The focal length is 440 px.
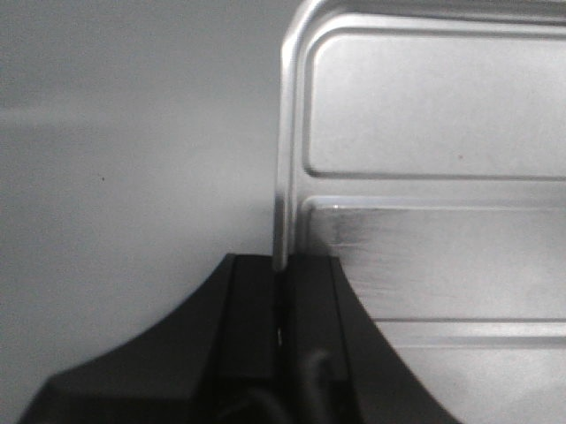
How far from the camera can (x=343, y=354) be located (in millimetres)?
77

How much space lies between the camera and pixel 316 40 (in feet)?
0.43

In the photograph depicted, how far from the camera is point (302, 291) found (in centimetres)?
9.9

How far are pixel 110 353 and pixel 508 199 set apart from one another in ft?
0.40

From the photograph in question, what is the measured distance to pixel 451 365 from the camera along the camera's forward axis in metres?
0.15

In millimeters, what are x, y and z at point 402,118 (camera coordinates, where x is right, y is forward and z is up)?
(41, 139, 23)

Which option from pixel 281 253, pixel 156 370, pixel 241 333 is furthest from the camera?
pixel 281 253

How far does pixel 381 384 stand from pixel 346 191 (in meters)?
0.08

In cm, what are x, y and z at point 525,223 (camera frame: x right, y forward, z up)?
(8.0, 14.0, -1.0)

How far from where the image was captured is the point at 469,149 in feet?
0.45

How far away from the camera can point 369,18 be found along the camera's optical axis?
5.13 inches

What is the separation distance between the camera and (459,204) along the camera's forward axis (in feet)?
0.46

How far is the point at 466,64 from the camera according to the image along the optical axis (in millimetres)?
130

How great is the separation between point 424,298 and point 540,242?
4.0cm

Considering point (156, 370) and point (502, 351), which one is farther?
point (502, 351)

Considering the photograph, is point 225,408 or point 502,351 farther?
point 502,351

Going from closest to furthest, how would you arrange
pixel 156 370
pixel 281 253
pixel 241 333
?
pixel 156 370 < pixel 241 333 < pixel 281 253

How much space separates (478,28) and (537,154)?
0.04 metres

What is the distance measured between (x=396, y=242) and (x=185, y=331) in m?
0.09

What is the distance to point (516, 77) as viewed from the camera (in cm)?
13.1

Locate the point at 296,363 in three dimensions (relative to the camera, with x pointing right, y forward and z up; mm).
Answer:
(4, 77, -30)

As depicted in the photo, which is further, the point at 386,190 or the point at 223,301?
the point at 386,190

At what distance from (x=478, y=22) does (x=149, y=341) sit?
125 millimetres
